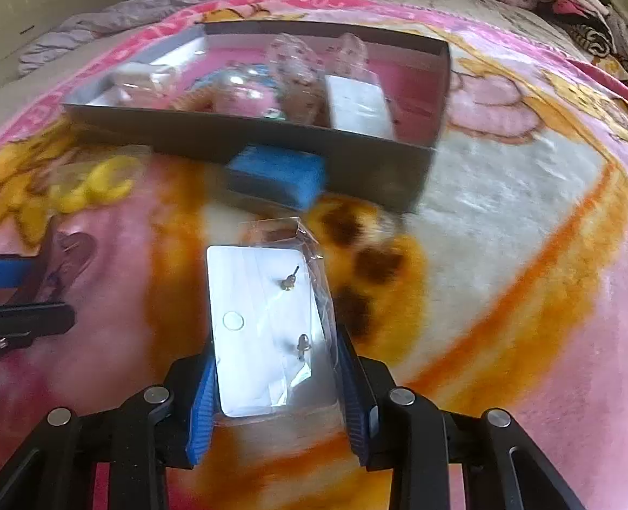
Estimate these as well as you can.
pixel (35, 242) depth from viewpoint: 163 millimetres
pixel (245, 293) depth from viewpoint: 109 millimetres
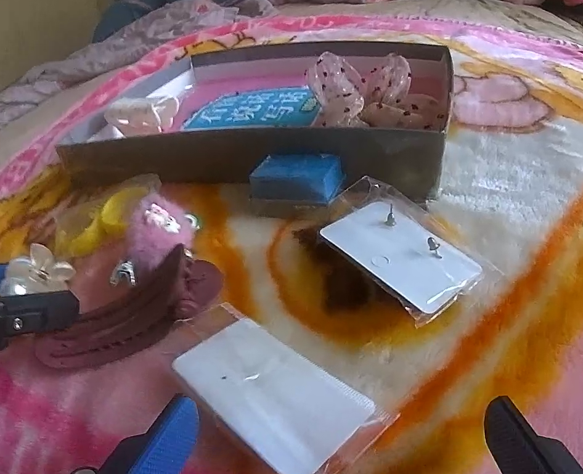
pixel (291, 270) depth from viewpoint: 171 millimetres
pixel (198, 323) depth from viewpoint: 157 millimetres
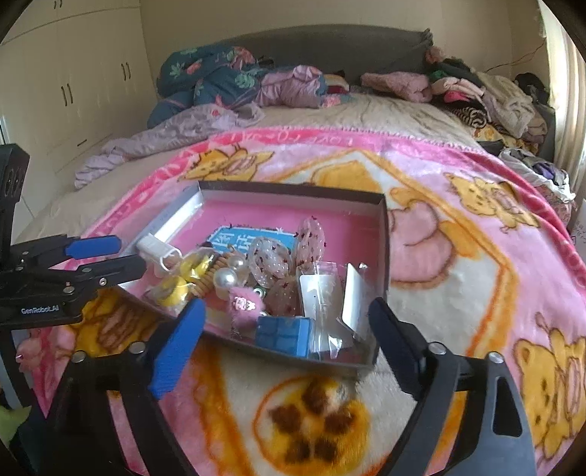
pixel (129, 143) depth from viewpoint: 793 millimetres
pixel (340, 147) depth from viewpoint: 515 millimetres
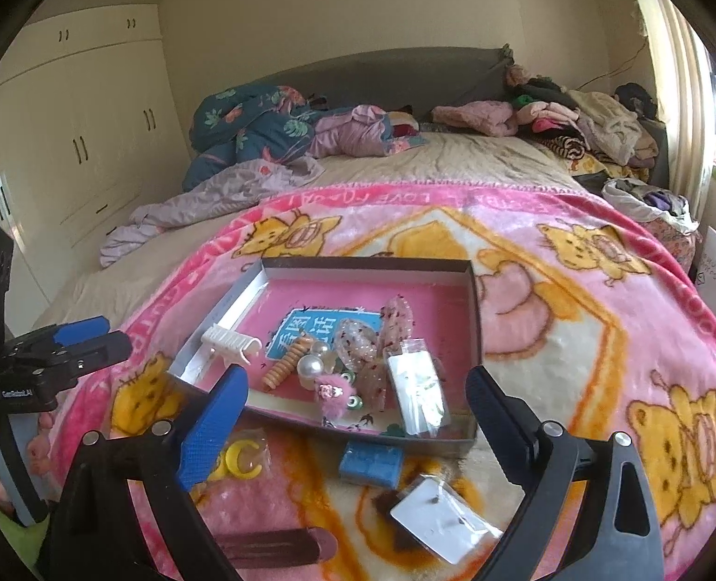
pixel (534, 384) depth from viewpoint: 220 millimetres
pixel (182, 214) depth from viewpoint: 839 millimetres
